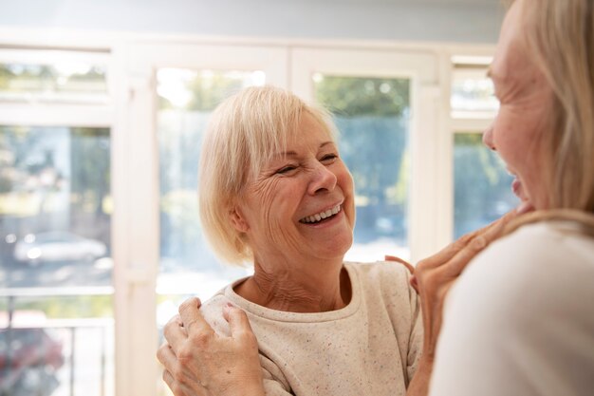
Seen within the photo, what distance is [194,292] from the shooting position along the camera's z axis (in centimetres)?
350

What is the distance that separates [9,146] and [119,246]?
935mm

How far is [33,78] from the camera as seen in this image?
334cm

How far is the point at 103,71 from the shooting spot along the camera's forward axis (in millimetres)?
3400

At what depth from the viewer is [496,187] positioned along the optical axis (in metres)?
3.91

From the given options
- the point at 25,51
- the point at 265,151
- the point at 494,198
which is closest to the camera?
the point at 265,151

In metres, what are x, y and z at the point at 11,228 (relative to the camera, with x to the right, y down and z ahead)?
(-1.81, 0.19, 3.40)

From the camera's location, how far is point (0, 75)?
10.9ft

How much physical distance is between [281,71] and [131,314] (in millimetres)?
1810

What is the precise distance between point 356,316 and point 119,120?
8.57 ft

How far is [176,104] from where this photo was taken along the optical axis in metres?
3.44

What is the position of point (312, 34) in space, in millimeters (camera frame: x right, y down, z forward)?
(102, -1060, 3492)

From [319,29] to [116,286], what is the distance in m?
2.10

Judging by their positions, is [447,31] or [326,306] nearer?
[326,306]

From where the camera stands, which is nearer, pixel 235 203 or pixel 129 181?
pixel 235 203

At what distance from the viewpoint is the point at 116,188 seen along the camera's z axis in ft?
11.1

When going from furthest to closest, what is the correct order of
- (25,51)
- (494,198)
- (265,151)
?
(494,198) > (25,51) > (265,151)

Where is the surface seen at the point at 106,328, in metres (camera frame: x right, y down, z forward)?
(-1.24, 0.85, 3.51)

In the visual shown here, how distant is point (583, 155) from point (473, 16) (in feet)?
11.5

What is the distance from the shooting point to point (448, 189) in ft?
12.2

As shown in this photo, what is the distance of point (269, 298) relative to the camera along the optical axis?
1.28 m

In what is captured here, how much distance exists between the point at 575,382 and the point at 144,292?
10.4 ft

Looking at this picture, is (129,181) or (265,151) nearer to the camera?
(265,151)
